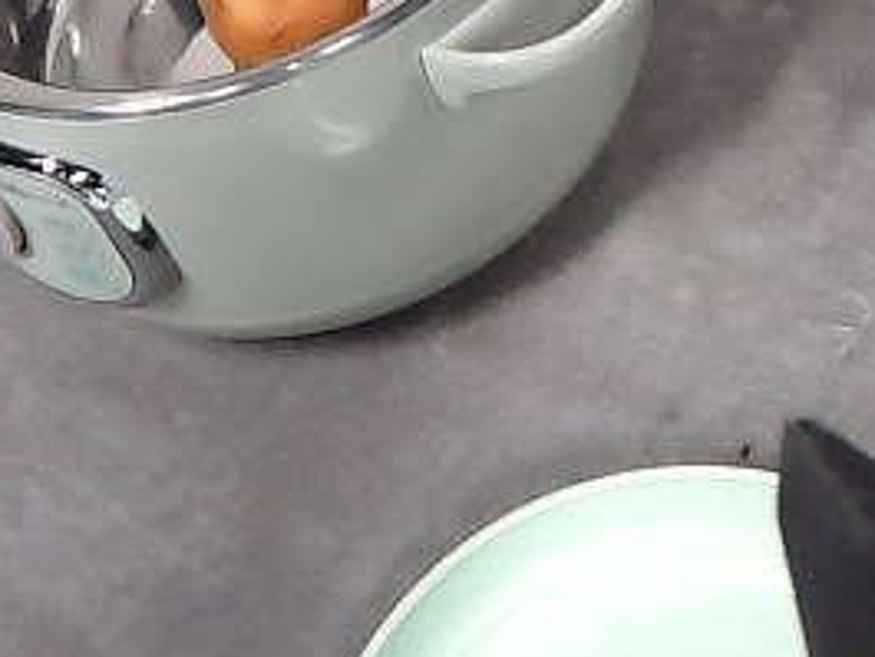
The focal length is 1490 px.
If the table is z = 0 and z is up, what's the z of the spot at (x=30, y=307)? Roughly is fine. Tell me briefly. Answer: Relative to the table, the height of the spot at (x=30, y=307) is 0 in.
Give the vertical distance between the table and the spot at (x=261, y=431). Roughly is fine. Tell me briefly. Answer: Relative to the table, the height of the spot at (x=261, y=431) is 0 in.
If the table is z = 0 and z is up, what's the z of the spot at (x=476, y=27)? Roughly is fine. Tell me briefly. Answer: The spot at (x=476, y=27) is 5 in above the table.
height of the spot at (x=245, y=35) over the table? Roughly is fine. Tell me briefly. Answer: Relative to the table, the height of the spot at (x=245, y=35) is 3 in.
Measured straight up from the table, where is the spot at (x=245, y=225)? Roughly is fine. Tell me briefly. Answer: The spot at (x=245, y=225) is 3 in above the table.
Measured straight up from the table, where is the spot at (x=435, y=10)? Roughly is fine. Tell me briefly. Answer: The spot at (x=435, y=10) is 5 in above the table.
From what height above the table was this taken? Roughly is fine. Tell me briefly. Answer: The lens's height over the table is 16 in.
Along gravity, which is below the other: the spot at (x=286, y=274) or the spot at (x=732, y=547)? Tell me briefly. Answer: Of the spot at (x=286, y=274) and the spot at (x=732, y=547), the spot at (x=732, y=547) is lower.
